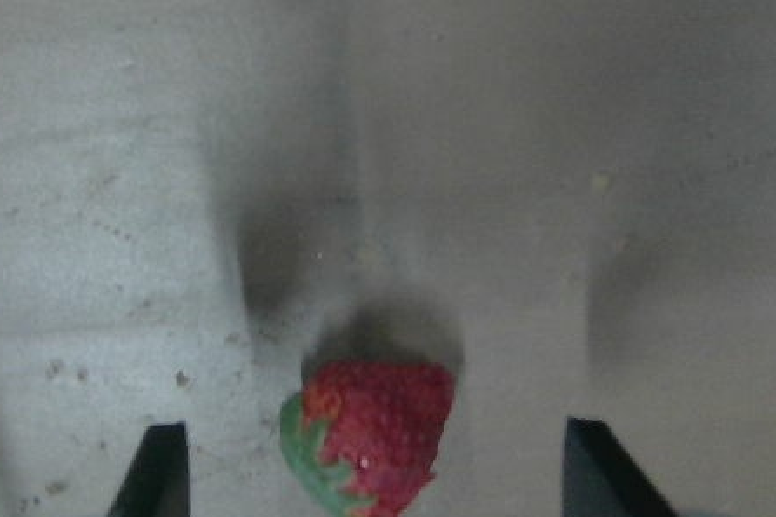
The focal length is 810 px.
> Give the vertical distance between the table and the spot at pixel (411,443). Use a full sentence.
The spot at pixel (411,443) is 2.2 cm above the table.
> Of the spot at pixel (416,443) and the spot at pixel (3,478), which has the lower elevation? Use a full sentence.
Of the spot at pixel (416,443) and the spot at pixel (3,478), the spot at pixel (3,478) is lower.
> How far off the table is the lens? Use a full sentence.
The camera is 15.8 cm above the table.
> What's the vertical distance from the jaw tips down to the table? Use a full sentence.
The fingertips are 1.7 cm off the table.
